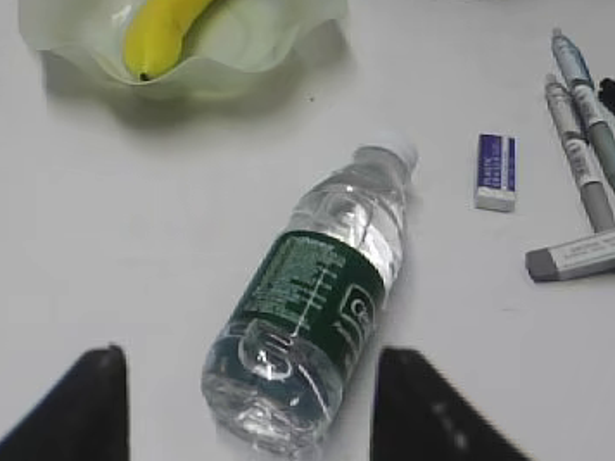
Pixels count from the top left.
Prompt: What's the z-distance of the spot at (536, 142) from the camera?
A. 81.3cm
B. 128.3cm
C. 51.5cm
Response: C

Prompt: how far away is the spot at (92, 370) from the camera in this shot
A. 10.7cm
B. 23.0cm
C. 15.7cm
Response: A

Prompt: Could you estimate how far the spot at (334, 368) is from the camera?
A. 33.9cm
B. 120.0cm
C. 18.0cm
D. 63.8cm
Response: A

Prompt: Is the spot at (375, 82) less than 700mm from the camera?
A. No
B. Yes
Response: B

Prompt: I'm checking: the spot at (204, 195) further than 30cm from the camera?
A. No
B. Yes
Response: B

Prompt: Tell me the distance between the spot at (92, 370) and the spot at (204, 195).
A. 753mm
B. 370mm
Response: B

